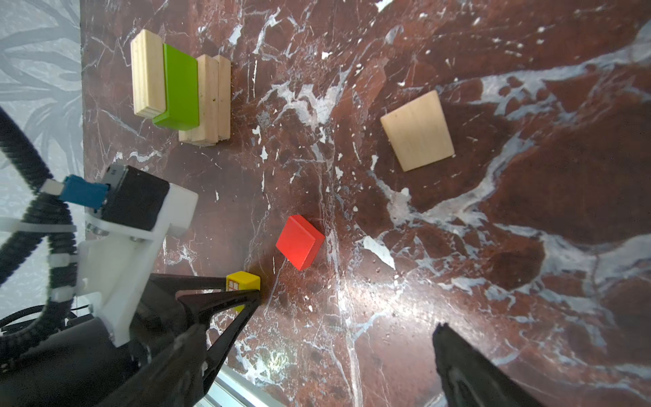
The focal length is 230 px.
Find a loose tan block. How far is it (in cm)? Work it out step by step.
Pixel: (417, 130)
Edge pixels: (407, 103), (429, 164)
Size in pixels = sqrt((429 - 407)^2 + (164 - 103)^2) = 65 px
True size ≈ 3.9 cm
Distance = focal length * true size / size in pixels = 230 * 3.9 / 65 = 13.8 cm
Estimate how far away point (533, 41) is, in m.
0.116
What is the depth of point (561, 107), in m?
0.111
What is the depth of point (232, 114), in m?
0.244
